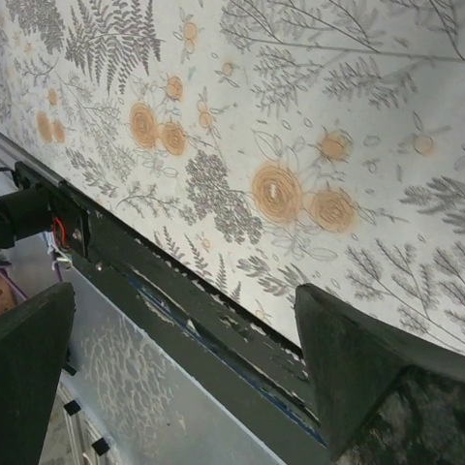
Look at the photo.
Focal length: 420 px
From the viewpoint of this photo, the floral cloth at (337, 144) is 235mm away.
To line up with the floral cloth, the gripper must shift right.
